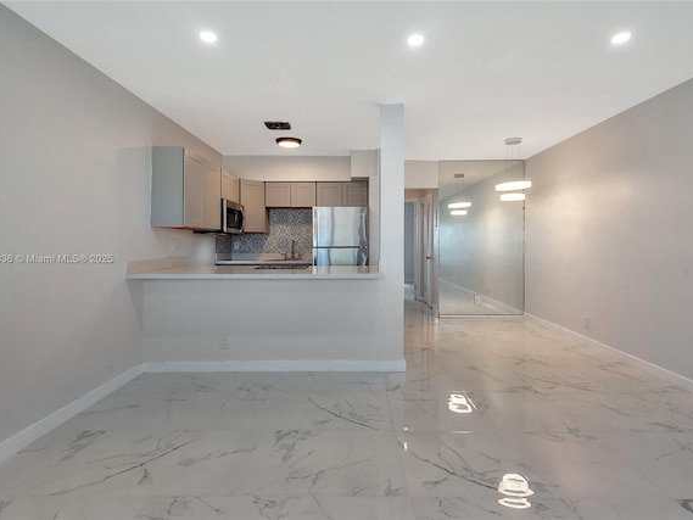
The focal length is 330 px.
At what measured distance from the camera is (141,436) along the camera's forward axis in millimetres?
2047

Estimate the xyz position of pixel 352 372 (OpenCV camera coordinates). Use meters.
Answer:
(0.06, 1.03, 3.07)

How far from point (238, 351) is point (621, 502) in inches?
109

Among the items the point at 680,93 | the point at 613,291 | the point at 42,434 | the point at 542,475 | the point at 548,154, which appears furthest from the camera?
the point at 548,154

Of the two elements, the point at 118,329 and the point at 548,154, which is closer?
the point at 118,329

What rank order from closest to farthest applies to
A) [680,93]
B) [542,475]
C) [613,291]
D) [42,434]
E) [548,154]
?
1. [542,475]
2. [42,434]
3. [680,93]
4. [613,291]
5. [548,154]

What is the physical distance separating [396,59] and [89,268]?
2.64m

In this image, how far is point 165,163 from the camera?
3138 mm

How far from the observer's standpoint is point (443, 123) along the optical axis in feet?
11.8

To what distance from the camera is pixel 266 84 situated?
2701mm

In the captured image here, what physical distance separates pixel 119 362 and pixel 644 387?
14.1ft

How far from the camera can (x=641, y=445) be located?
1.96 m

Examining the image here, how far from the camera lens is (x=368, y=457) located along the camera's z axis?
1.84 metres

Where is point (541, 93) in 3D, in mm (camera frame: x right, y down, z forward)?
(1656, -1418, 2843)

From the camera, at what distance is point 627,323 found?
3276mm

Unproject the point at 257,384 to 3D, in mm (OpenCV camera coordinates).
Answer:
(-747, 1044, 2814)

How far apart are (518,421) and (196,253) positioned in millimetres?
3835

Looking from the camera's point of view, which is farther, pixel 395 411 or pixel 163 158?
pixel 163 158

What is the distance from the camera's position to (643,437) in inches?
79.9

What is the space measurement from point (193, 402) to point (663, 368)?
12.8 feet

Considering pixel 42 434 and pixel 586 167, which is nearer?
pixel 42 434

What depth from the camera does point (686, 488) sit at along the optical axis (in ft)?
5.25

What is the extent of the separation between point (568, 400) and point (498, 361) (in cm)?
86
